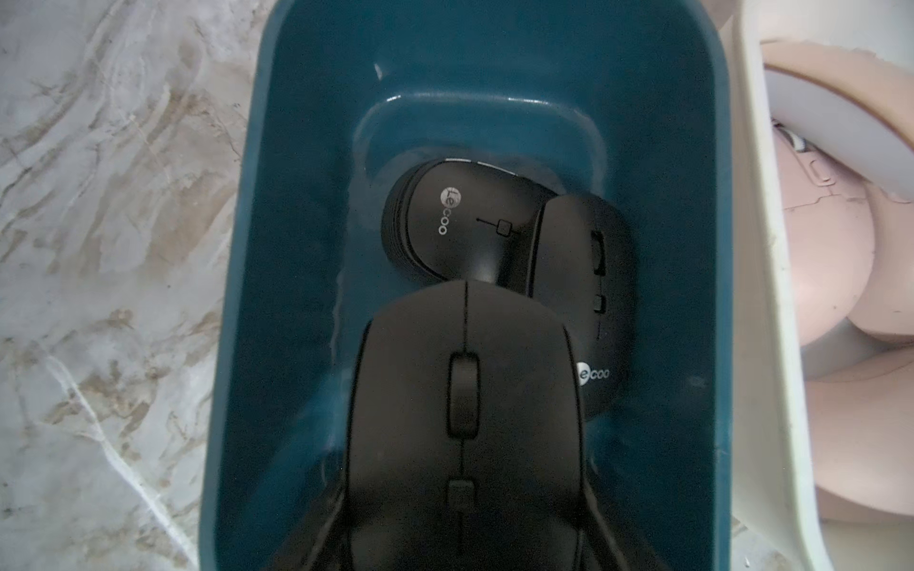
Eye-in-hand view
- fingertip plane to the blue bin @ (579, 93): 119 millimetres
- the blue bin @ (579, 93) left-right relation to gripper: right
